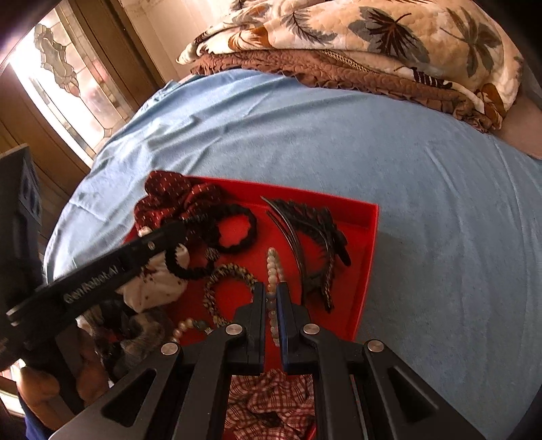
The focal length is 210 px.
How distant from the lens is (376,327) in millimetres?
139

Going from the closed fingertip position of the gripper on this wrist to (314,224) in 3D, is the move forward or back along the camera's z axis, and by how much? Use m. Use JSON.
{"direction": "forward", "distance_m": 0.026}

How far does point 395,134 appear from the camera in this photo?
23.1cm

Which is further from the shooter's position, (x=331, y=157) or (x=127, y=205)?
(x=127, y=205)

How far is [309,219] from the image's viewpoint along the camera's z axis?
0.158 m

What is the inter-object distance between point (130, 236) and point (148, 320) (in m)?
0.101

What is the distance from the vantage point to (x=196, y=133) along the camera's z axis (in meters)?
0.317

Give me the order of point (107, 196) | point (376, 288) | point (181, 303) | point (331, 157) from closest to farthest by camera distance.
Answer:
point (376, 288)
point (181, 303)
point (331, 157)
point (107, 196)

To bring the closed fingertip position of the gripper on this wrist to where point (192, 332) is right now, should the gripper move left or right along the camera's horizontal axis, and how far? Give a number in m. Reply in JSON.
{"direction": "left", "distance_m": 0.068}

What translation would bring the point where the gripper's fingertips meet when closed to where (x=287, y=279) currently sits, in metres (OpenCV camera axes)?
(0.016, 0.001, 0.041)

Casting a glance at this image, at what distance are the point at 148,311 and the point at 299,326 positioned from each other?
0.142 m

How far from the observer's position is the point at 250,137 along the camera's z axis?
0.922ft

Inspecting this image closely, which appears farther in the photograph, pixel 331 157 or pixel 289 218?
pixel 331 157

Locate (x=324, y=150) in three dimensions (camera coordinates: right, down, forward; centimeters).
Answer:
(7.1, -10.5, 24.0)

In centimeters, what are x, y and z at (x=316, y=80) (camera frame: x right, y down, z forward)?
(10.2, -32.0, 33.9)

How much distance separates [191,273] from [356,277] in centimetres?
14.0

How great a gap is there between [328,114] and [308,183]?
153 mm

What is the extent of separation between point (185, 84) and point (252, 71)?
21.1 centimetres

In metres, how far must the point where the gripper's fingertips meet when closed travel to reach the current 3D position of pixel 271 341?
0.053

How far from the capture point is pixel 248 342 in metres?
0.072

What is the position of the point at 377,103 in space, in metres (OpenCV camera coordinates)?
(0.195, -0.231, 0.277)

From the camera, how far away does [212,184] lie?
0.208 m

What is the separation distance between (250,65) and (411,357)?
0.593m

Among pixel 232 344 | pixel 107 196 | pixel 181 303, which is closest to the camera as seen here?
pixel 232 344

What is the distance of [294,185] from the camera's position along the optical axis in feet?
0.732

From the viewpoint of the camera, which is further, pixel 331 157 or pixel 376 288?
pixel 331 157

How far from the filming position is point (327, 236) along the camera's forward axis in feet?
0.478
